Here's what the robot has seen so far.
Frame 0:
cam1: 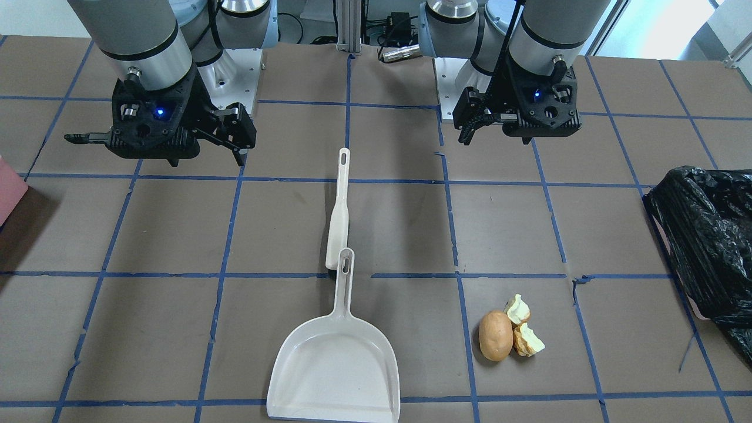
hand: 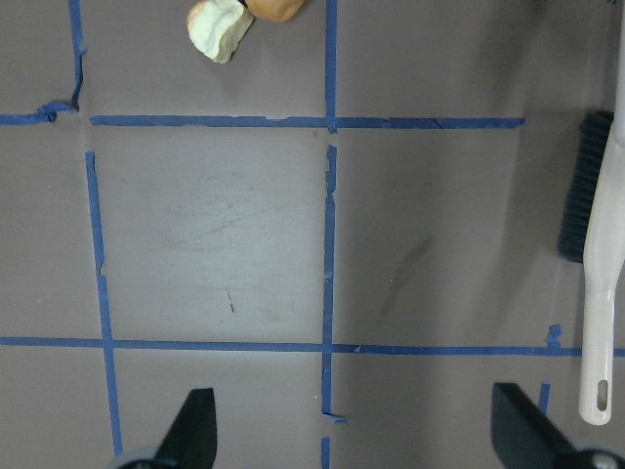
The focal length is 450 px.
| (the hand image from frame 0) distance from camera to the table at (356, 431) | 515 millimeters |
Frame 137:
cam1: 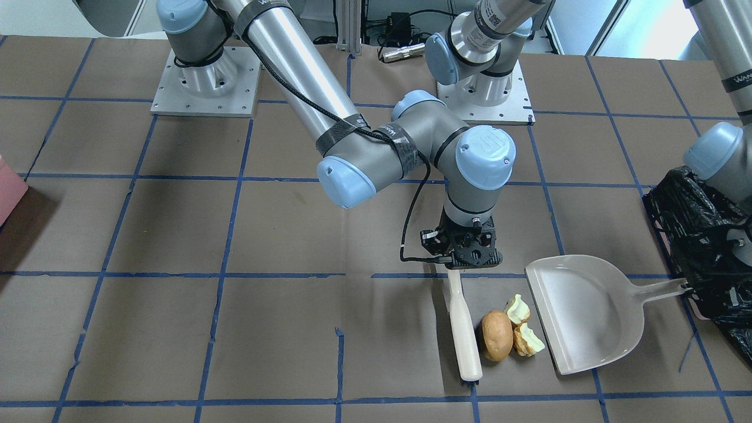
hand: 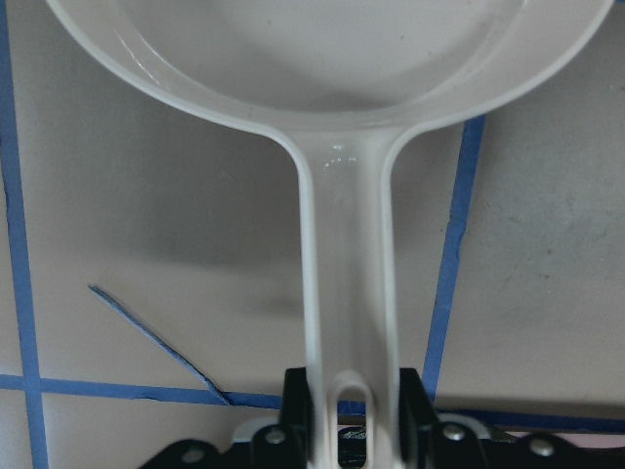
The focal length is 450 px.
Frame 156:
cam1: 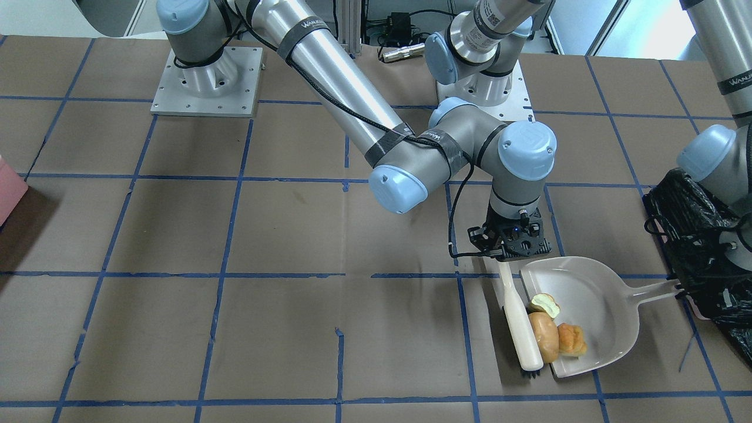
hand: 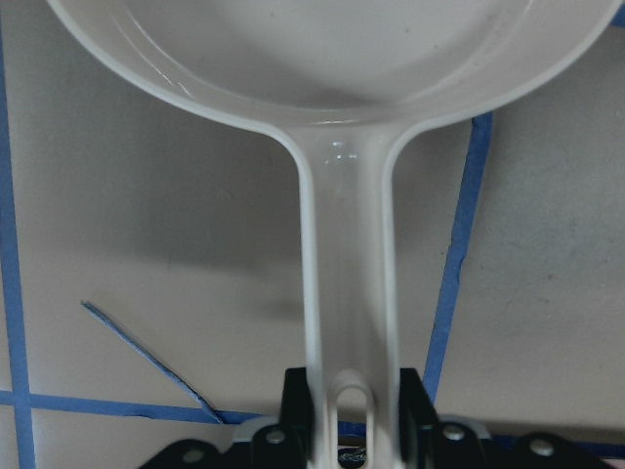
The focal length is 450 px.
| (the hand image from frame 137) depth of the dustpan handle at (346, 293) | 152 millimeters |
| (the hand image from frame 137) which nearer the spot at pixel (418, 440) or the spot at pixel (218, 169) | the spot at pixel (418, 440) |
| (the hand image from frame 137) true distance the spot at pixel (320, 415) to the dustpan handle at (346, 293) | 39 millimeters |
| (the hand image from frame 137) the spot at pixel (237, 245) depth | 247 millimeters |
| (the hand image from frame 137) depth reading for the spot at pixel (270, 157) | 234 millimeters |
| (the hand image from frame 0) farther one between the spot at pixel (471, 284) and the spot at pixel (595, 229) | the spot at pixel (471, 284) |
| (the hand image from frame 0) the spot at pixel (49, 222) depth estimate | 465 millimeters |
